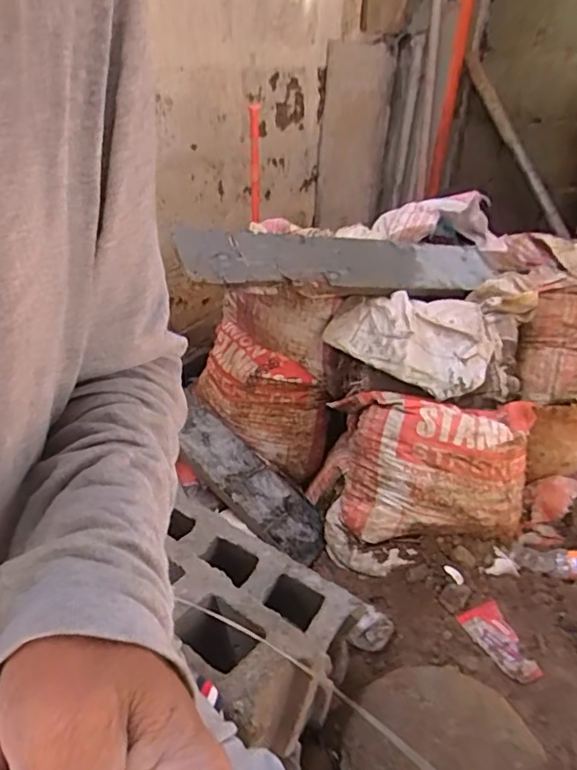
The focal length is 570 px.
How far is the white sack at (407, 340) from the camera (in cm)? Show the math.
Endpoints: (339, 311), (484, 381)
True span ≈ 31.5 cm
Span in the image = √((484 − 339)² + (381 − 311)²) = 161 px
Distance = focal length × true span / span in the image = 570 × 31.5 / 161 = 111.5 cm
